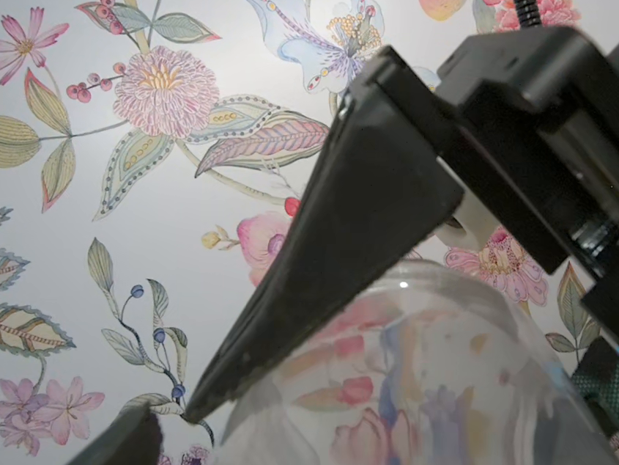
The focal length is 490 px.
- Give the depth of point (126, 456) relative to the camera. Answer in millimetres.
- 96 mm.
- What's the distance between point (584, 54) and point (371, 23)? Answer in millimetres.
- 519 mm.
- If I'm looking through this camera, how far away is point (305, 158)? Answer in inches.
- 22.0 in.
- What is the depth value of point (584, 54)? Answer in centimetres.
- 7.4 cm.
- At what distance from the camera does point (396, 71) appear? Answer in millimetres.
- 108 mm.
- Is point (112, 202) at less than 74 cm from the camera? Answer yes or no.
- Yes.
